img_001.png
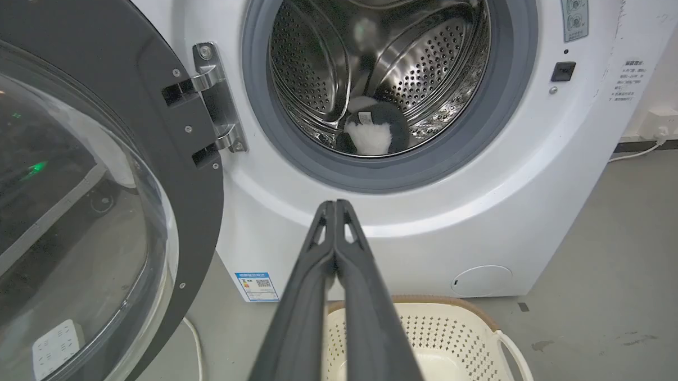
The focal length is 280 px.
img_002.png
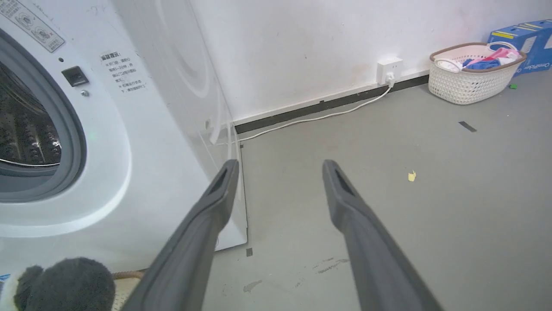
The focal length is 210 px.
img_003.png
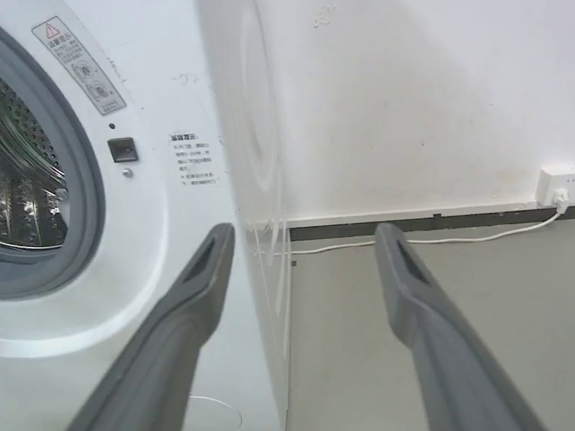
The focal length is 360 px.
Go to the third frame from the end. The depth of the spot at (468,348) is 472 mm.
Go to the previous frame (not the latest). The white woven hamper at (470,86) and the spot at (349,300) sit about 830 mm from each other.
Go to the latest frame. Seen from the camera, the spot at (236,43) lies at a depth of 368 mm.
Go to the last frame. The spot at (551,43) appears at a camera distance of 716 mm.
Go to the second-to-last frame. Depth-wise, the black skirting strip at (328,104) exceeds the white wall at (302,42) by 155 mm.
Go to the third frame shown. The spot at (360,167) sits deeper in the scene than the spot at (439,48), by 139 mm.
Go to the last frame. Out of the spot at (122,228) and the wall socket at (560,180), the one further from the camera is the wall socket at (560,180).
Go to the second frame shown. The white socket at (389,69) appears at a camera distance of 852 mm.
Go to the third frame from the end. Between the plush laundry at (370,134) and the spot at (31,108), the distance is 482 mm.
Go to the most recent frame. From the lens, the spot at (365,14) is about 710 mm away.
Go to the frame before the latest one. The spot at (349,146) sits 752 mm from the camera.
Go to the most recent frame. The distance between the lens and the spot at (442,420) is 63 mm.
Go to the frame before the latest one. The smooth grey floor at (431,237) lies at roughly 476 mm from the camera.
